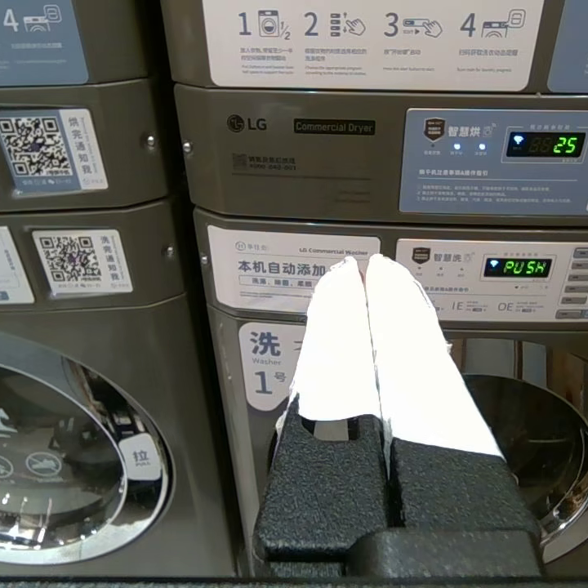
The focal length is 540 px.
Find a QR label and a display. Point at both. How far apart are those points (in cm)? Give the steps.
QR label: at (79, 254), depth ≈ 62.3 cm
Display: at (526, 144), depth ≈ 50.1 cm
Offset in the image plane ≈ 48.1 cm
Depth offset = 62.3 - 50.1 = 12.2 cm
Total distance = √(offset in the image plane² + depth offset²) = √(48.1² + 12.2²) = 49.6 cm
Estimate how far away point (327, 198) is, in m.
0.547
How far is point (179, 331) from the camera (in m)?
0.717
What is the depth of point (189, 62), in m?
0.496
